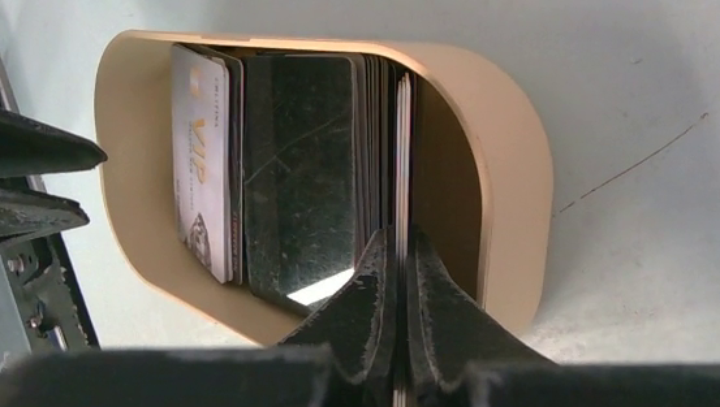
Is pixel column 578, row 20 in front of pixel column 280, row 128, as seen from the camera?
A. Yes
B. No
A
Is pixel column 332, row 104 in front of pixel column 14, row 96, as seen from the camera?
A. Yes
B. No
A
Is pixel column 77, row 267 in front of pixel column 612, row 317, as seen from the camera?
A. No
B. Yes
A
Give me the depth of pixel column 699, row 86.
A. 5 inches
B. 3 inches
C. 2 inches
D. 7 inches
A
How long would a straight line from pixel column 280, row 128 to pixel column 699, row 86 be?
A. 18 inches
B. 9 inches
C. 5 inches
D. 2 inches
C
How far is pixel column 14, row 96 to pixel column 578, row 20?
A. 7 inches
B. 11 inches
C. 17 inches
C
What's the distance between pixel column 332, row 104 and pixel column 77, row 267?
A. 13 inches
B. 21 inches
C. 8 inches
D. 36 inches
A
